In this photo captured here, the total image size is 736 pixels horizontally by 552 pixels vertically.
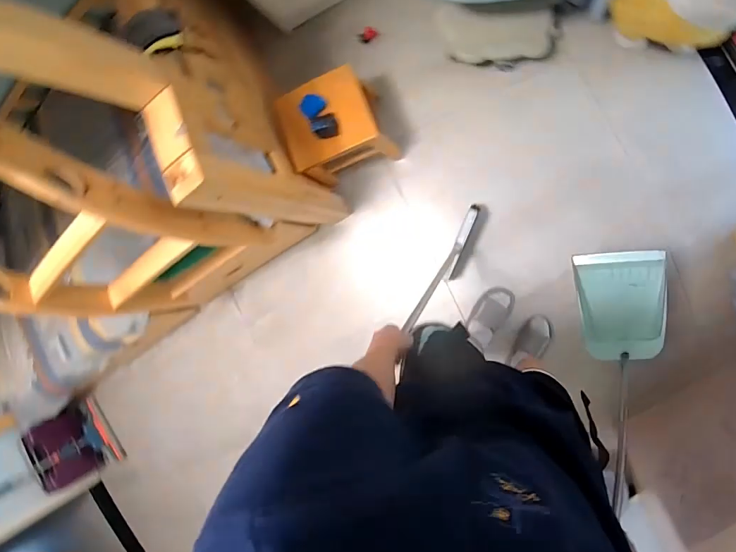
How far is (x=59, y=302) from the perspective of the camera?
55.08 inches

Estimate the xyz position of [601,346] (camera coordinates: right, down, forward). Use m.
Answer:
(0.618, 0.176, 1.023)

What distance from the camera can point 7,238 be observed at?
153.4 centimetres

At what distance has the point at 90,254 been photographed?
1.44 m

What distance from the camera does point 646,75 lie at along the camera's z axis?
1.23 meters

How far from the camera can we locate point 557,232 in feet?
4.53

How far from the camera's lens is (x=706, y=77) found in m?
1.17

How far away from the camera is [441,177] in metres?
1.47

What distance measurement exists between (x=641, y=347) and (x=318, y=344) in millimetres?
1036

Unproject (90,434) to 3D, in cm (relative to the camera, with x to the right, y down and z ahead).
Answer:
(-167.9, 87.9, 206.9)

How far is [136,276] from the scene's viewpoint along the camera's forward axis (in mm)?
1089

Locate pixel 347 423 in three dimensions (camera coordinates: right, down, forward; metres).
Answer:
(-0.013, 0.091, 0.259)

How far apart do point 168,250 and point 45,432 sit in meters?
1.72

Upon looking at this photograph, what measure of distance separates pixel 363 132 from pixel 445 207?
393mm

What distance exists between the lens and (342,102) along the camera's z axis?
1.25 metres
